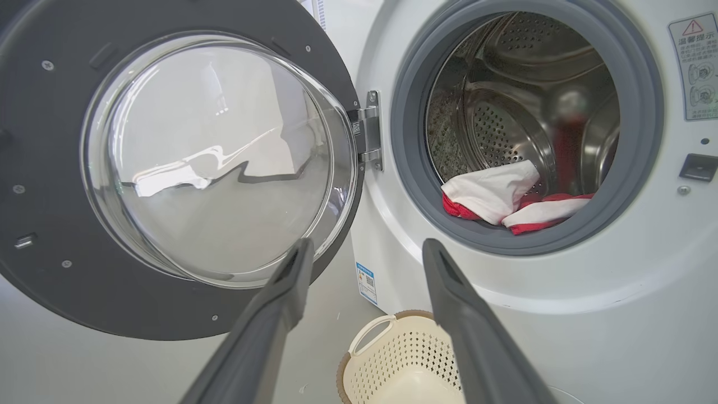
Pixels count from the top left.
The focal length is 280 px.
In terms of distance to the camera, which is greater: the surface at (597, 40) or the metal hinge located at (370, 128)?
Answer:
The metal hinge located at (370, 128)
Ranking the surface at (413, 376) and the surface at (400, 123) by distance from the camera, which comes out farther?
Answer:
The surface at (413, 376)
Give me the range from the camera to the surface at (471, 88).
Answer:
0.691 m
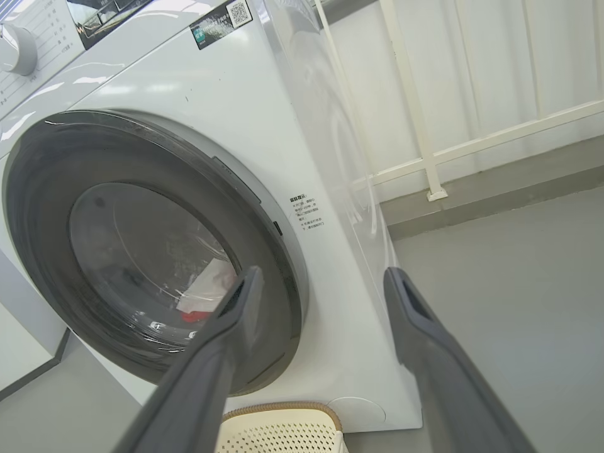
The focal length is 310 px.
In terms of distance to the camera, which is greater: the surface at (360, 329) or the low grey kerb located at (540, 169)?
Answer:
The low grey kerb located at (540, 169)
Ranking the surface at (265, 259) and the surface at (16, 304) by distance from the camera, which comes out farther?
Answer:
The surface at (16, 304)
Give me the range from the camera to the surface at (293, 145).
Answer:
0.358 m
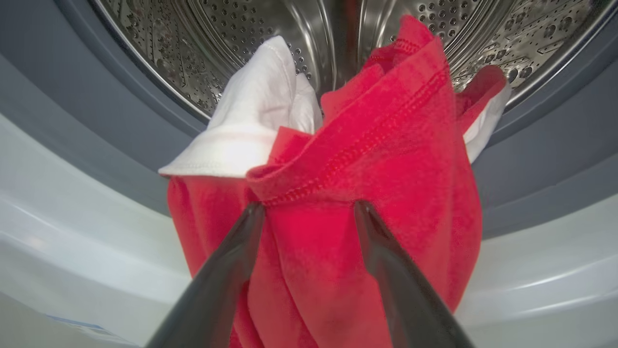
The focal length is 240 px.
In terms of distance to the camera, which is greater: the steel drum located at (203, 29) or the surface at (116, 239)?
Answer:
The steel drum located at (203, 29)
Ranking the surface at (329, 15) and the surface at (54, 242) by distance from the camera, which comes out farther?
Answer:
The surface at (329, 15)
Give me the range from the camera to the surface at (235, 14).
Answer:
0.379 m
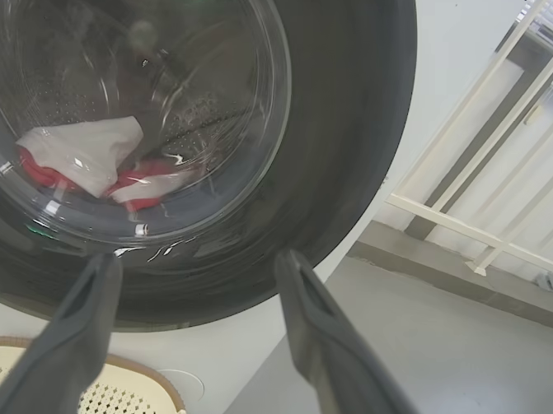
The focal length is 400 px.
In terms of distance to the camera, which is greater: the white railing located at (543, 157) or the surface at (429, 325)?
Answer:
The white railing located at (543, 157)
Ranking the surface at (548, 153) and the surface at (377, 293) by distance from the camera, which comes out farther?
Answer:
The surface at (548, 153)
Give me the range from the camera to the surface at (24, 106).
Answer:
0.400 m
